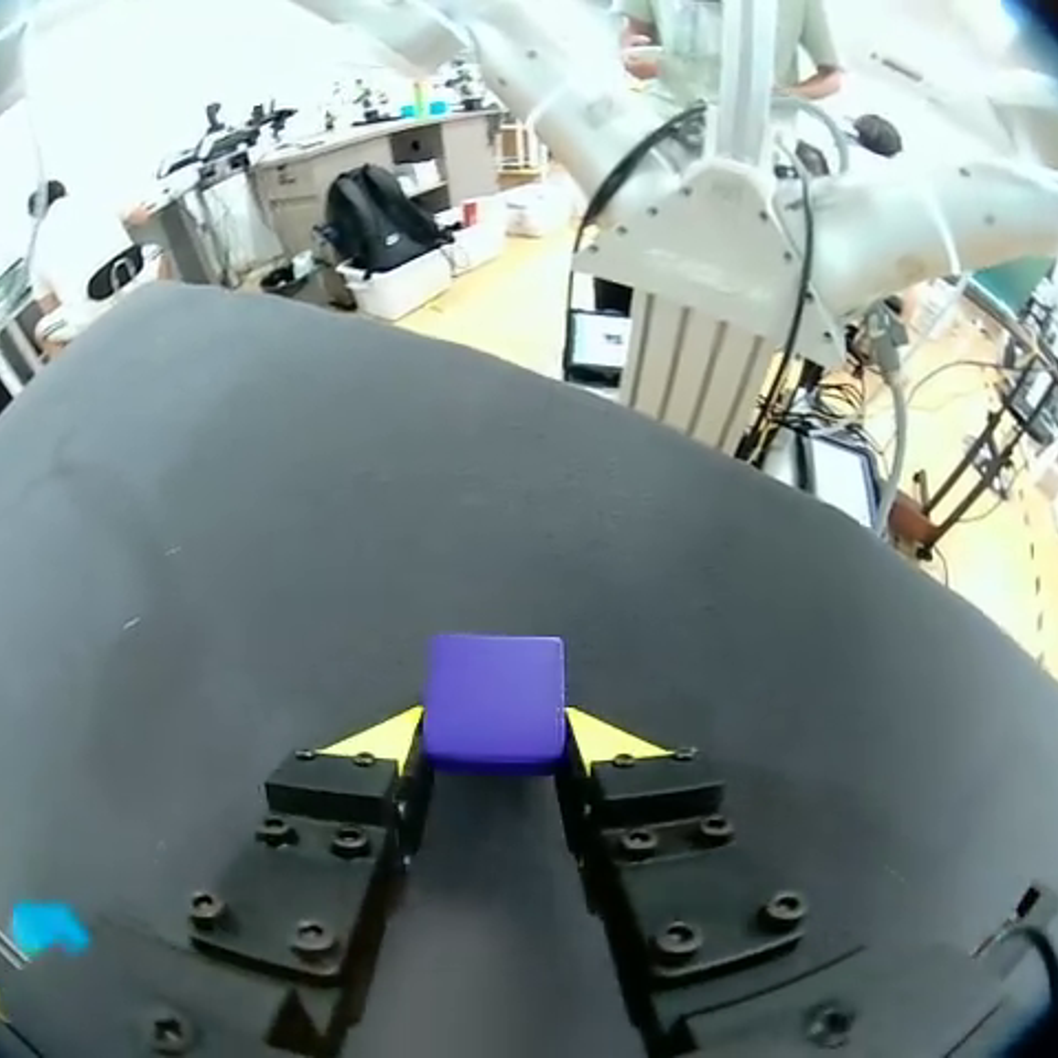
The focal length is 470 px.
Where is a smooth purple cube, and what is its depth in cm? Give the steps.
Location: (494, 702)
Endpoints: (424, 705), (565, 705)
Span in the image = 565 - 424 = 141 px
Real span ≈ 3.0 cm
Distance from the camera = focal length · real span / span in the image = 470 · 3.0 / 141 = 10.0 cm
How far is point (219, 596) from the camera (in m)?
0.159
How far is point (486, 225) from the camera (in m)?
1.769
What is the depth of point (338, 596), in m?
0.156
